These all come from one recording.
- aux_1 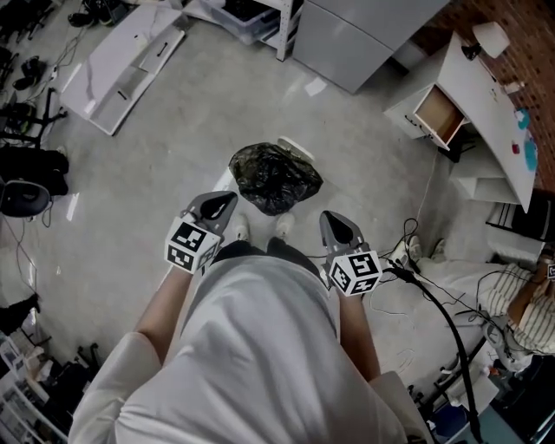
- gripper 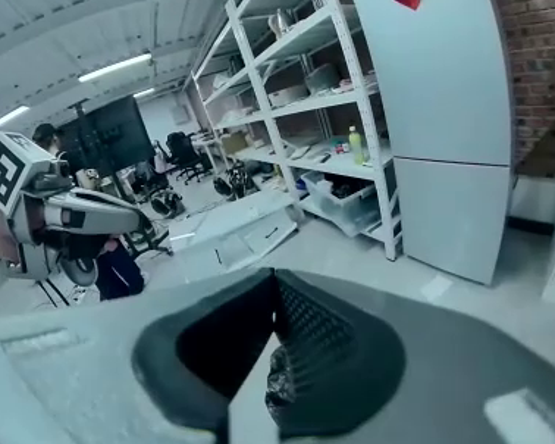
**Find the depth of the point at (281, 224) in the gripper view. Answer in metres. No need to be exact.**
1.9

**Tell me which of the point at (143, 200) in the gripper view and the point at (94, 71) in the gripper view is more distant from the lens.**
point at (143, 200) in the gripper view

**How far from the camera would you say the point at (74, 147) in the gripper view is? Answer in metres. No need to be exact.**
1.7

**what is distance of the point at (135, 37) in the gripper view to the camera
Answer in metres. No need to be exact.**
2.4

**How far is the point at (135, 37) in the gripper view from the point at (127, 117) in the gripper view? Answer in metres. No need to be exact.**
2.0

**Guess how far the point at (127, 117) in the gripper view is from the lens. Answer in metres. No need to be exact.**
1.9

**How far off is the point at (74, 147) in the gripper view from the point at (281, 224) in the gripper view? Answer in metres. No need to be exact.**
2.3

